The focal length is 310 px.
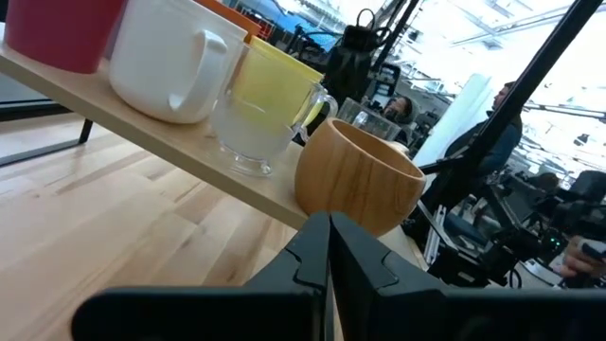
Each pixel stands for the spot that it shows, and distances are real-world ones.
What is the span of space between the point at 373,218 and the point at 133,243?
0.822 ft

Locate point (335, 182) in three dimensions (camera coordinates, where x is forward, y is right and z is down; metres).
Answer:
(0.209, 0.021, 0.006)

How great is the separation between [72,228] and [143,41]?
0.202 metres

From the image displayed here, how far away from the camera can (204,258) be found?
0.347 m

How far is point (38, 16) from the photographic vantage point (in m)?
0.215

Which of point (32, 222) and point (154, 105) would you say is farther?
point (32, 222)

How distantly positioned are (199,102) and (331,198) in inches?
4.66

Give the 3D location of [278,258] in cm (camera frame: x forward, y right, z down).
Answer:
(6.9, -0.6, 1.9)

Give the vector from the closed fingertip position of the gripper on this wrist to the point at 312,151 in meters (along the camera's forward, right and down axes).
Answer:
(0.114, -0.004, -0.035)

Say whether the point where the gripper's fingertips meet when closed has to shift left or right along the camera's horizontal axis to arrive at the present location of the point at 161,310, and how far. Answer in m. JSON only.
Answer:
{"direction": "left", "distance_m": 0.026}

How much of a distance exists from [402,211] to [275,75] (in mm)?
138

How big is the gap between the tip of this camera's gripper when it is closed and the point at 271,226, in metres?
0.385

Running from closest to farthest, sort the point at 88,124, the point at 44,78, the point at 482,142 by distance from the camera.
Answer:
1. the point at 44,78
2. the point at 88,124
3. the point at 482,142

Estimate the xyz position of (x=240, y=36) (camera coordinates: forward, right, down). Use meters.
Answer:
(0.229, -0.048, -0.103)

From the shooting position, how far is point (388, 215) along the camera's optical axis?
0.209 m

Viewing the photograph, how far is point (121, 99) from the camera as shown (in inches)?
9.45

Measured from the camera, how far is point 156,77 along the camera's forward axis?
0.706 feet

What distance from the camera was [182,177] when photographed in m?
0.479

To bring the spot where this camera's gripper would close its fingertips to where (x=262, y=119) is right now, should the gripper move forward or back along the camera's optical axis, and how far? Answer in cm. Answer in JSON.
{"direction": "forward", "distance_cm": 12.9}

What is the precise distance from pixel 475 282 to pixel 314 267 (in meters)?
0.872

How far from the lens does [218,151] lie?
247 millimetres

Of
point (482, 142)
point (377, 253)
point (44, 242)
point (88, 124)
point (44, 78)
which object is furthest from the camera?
point (482, 142)

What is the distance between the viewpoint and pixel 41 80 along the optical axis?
20.7 centimetres

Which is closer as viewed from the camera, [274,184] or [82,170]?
[274,184]

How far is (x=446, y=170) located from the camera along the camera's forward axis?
75.5 cm

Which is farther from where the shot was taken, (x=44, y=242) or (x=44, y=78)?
(x=44, y=242)

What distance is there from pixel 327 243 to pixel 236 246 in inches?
13.37
